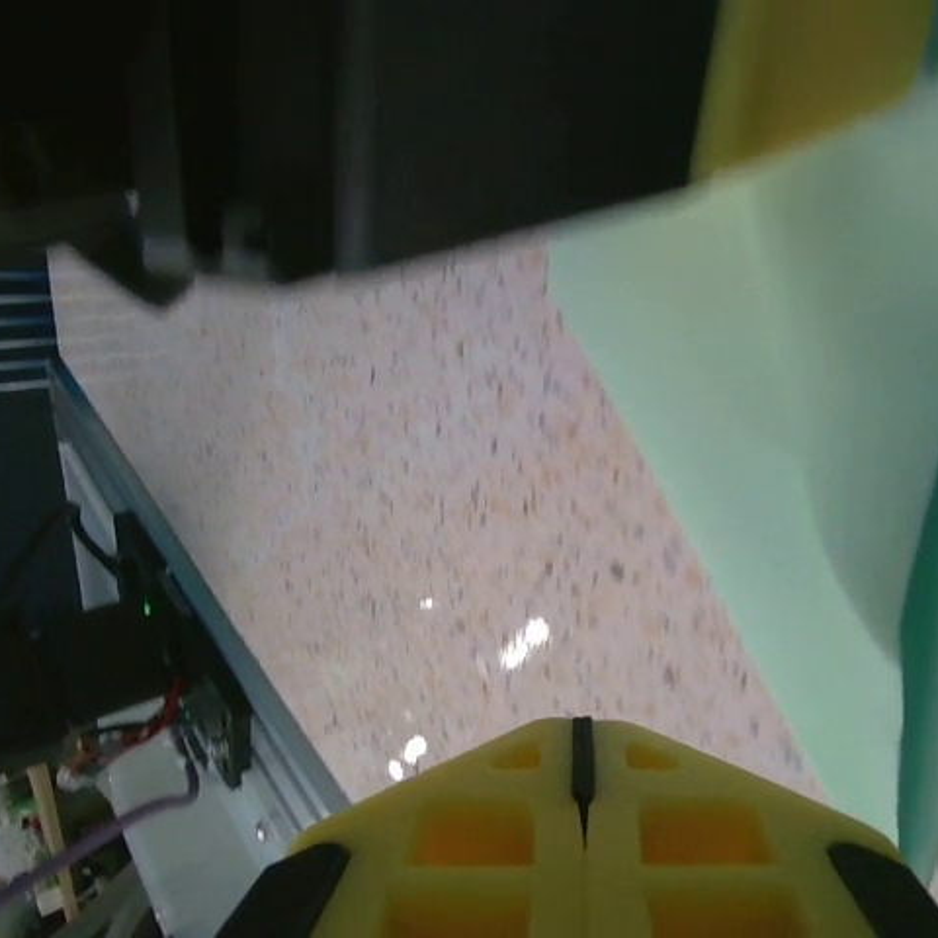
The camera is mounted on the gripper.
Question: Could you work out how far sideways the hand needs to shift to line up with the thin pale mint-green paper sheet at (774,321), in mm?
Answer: Just about 31 mm to the right.

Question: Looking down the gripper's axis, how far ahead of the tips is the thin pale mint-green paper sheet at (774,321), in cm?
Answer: 5.4 cm forward.

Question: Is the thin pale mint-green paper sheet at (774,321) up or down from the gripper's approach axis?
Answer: The gripper should go up.

